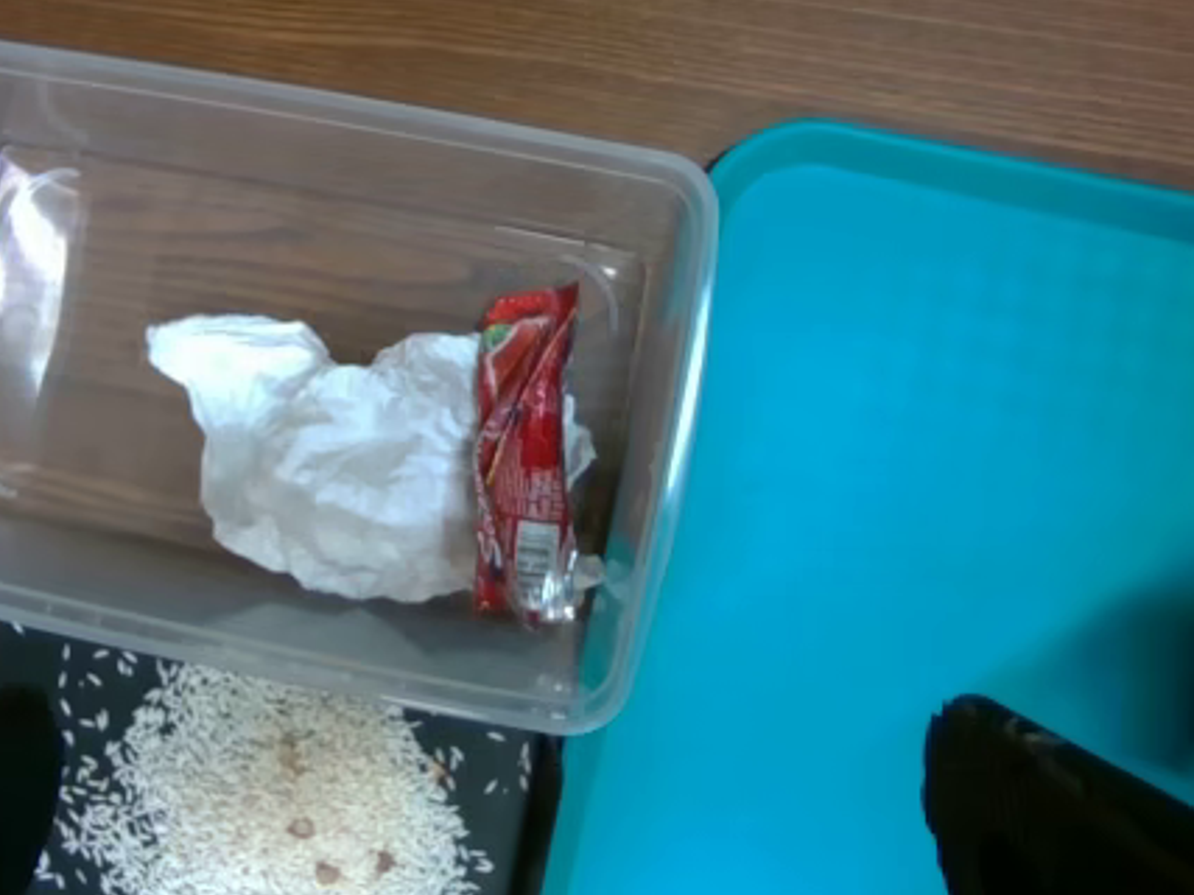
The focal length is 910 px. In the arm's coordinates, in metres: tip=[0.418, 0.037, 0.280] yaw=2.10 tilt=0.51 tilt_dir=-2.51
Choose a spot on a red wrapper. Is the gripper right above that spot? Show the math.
Red wrapper: at (529, 323)
Going straight down, the gripper lands at: (529, 530)
Error right in the picture ~ -0.001 m
Error up in the picture ~ 0.081 m
Picture right, in the arm's axes = (cos(yaw), sin(yaw)) = (cos(2.10), sin(2.10)) = (-0.505, 0.863)
Picture up, in the arm's axes = (-sin(yaw), cos(yaw)) = (-0.863, -0.505)
Move = error right * picture right + error up * picture up = -0.001 * (-0.505, 0.863) + 0.081 * (-0.863, -0.505) = (-0.069, -0.042) m
Target = tip + move = (0.418, 0.037) + (-0.069, -0.042) = (0.349, -0.005) m
Distance to move = sqrt((-0.069)**2 + (-0.042)**2) = 0.081 m
Lined up (within 0.02 m)? 0.081 >= 0.02, so no
